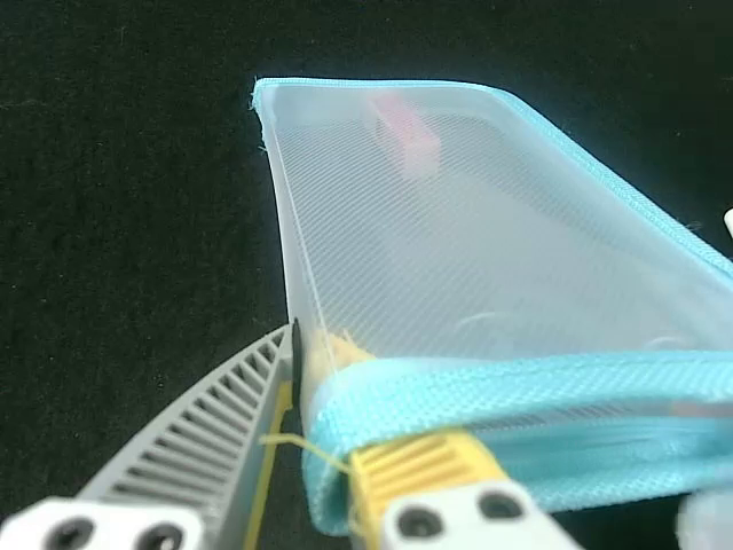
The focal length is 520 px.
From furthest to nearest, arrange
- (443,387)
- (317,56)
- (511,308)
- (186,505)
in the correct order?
(317,56) > (511,308) > (443,387) > (186,505)

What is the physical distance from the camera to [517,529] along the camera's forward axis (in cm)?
7.1

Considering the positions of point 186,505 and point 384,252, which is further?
point 384,252

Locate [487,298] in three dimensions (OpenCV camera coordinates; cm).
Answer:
(5.7, 1.3, 22.1)

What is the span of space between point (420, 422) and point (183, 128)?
0.219m

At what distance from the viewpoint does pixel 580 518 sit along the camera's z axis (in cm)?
20.7

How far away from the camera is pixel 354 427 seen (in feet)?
0.307

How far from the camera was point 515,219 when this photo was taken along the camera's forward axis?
0.828 ft

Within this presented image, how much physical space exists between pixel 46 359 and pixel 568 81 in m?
0.302

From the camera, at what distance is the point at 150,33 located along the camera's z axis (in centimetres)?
28.5

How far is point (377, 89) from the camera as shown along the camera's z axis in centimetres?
28.7

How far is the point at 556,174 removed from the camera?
10.64 inches

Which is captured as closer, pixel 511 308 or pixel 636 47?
pixel 511 308

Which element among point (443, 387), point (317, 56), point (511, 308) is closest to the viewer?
point (443, 387)

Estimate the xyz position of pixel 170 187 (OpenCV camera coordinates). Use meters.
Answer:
(-0.089, -0.039, 0.253)

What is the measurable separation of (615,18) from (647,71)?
0.042 m

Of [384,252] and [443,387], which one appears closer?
[443,387]

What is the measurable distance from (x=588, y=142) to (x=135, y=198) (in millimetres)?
234

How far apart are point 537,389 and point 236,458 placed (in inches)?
2.44

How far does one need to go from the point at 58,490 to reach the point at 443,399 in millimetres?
177

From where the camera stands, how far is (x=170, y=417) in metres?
0.093

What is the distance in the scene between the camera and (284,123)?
0.271 m

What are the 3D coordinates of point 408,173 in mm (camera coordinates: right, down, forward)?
(28, -48, 263)
